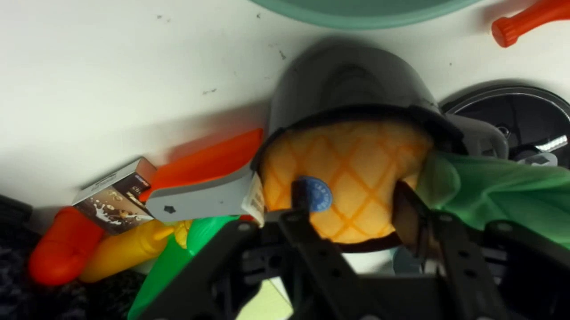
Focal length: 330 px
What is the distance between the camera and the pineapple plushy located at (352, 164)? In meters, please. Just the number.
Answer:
0.151
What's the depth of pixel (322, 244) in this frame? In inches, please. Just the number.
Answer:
4.0
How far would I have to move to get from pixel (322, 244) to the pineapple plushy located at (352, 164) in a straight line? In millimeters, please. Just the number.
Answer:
59
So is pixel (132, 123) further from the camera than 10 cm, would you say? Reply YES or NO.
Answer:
YES
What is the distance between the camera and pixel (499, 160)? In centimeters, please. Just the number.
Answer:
14.4
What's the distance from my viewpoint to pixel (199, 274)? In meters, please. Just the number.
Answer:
0.094
